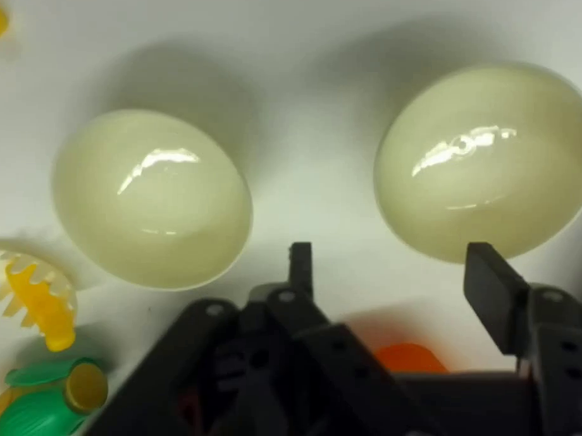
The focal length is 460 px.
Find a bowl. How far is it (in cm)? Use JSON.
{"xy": [151, 194], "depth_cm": 22.7}
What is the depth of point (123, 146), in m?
0.215
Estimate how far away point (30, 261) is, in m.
0.239
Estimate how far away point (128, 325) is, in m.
0.270
